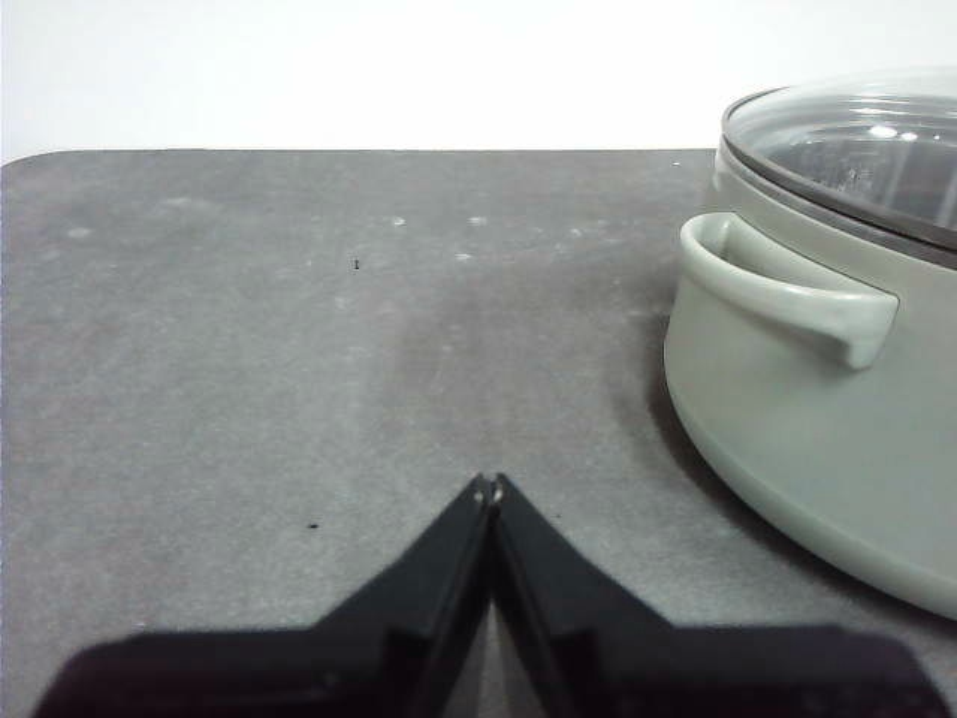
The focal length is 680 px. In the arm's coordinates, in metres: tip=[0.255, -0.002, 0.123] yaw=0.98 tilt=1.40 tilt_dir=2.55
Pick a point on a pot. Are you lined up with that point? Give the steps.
Pot: at (823, 374)
Going straight down, the gripper lands: below the picture
Offset right in the picture ≈ 0.107 m
Offset up in the picture ≈ 0.084 m
Picture right, in the arm's axes = (cos(yaw), sin(yaw)) = (cos(0.98), sin(0.98)) = (0.557, 0.830)
Picture up, in the arm's axes = (-sin(yaw), cos(yaw)) = (-0.830, 0.557)
Move = offset right * picture right + offset up * picture up = 0.107 * (0.557, 0.830) + 0.084 * (-0.830, 0.557) = (-0.010, 0.136) m
Goal = tip + move = (0.255, -0.002) + (-0.010, 0.136) = (0.245, 0.134) m
Distance to move = sqrt((-0.010)^2 + 0.136^2) = 0.136 m
Lined up (within 0.02 m)? 0.136 >= 0.02, so no
